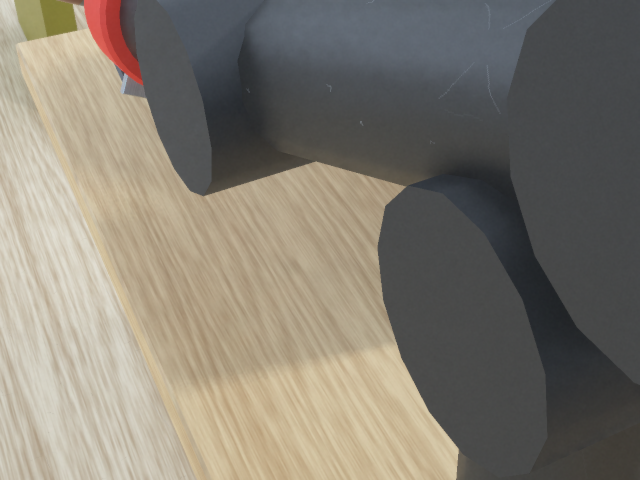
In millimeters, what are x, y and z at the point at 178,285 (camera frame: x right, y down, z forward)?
(-81, 26, 599)

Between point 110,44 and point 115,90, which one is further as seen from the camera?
point 115,90

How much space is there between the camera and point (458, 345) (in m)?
0.275

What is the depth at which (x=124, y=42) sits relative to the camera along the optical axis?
1.713 feet

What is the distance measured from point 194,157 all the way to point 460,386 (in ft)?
0.543

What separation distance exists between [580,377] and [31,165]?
2.017 meters

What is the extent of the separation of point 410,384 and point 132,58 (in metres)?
0.216

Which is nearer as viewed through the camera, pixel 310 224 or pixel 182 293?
pixel 182 293

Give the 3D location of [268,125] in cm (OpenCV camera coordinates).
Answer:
(-1.8, -4.0, 36.9)

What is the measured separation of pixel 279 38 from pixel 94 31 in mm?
216

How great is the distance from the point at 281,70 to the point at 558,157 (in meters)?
0.154

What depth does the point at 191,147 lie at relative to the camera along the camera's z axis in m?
0.403

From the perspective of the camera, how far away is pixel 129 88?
1.886 feet

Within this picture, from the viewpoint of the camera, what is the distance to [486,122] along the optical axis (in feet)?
0.814

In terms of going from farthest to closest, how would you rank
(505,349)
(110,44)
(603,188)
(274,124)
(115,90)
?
1. (115,90)
2. (110,44)
3. (274,124)
4. (505,349)
5. (603,188)

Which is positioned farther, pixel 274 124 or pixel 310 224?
pixel 310 224

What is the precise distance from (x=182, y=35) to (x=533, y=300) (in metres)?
0.187

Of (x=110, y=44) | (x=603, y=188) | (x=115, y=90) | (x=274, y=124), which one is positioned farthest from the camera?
(x=115, y=90)

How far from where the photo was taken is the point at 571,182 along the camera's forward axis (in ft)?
0.678

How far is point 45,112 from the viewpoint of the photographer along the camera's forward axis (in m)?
0.757

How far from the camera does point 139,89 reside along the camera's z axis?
57.7cm

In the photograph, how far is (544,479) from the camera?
29.8 cm

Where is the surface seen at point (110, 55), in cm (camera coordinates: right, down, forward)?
(-10.5, -9.3, 52.7)
